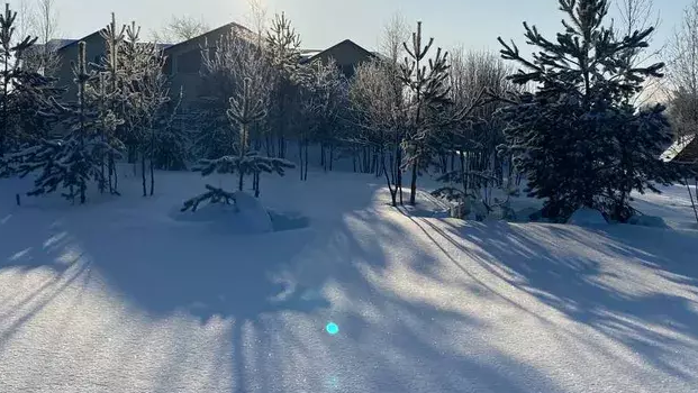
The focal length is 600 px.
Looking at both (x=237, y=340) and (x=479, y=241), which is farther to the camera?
(x=479, y=241)

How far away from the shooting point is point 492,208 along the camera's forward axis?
15.8m

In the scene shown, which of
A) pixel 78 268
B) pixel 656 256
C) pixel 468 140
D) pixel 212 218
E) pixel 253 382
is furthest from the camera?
pixel 468 140

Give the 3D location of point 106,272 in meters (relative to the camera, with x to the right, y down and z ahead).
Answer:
(-3.35, 1.05, 8.05)

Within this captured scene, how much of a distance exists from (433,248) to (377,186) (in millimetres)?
12249

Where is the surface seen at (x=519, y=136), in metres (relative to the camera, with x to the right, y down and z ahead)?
(3.87, -1.42, 14.42)

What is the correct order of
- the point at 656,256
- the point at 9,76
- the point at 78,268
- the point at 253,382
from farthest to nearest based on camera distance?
the point at 9,76
the point at 656,256
the point at 78,268
the point at 253,382

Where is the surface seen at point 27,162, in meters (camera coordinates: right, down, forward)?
(-8.02, -0.84, 14.15)

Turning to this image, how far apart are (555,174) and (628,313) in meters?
6.96

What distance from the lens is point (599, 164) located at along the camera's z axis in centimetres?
1367

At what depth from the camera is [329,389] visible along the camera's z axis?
178 inches

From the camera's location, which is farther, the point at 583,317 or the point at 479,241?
the point at 479,241

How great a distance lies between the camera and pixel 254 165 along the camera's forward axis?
15110mm

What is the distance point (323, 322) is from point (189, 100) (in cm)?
2986

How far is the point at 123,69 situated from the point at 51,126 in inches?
200

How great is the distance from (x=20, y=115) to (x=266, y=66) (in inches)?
389

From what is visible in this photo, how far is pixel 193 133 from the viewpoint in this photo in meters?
28.6

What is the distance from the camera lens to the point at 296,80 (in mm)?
29327

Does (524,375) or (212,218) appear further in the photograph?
(212,218)

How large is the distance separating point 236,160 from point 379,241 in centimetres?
552

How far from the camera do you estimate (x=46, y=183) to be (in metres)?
13.7

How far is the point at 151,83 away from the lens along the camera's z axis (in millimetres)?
20316

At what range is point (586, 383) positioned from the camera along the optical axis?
4.88m
